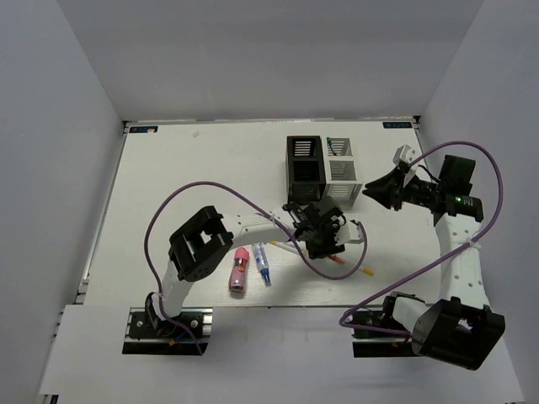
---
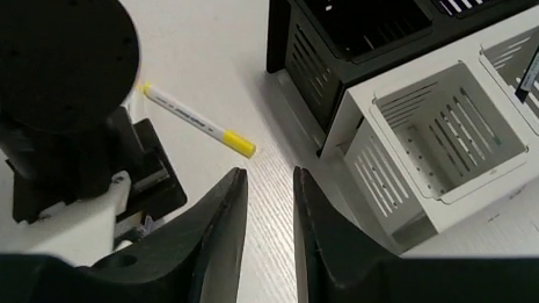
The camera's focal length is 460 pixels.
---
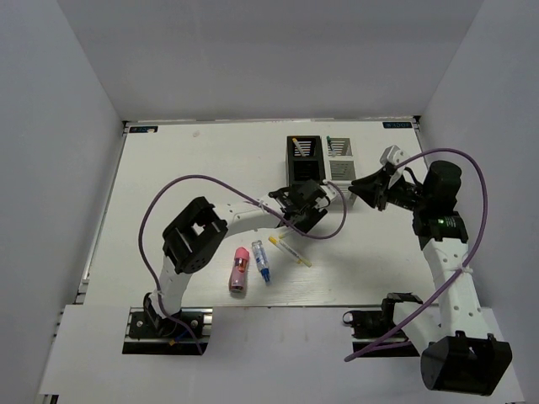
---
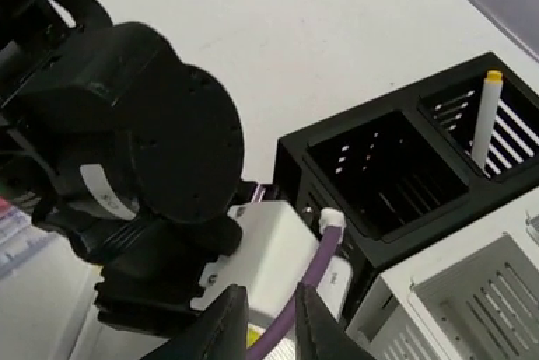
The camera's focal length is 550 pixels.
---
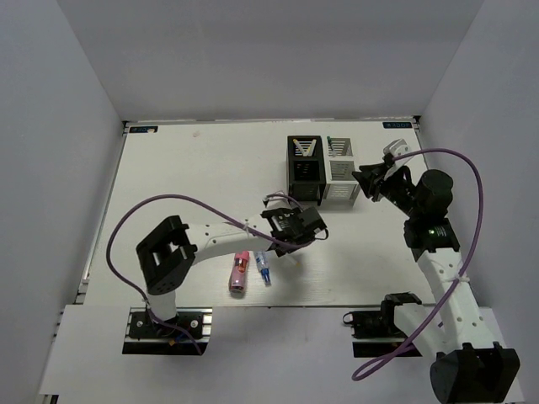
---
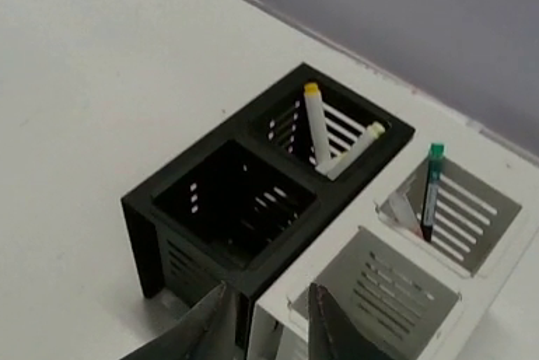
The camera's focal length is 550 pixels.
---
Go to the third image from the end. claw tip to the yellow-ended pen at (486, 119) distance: 31.9 centimetres
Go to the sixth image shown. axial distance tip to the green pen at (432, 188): 19.4 centimetres
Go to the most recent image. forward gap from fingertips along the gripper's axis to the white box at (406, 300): 11.8 centimetres
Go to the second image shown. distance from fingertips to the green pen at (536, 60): 28.7 centimetres
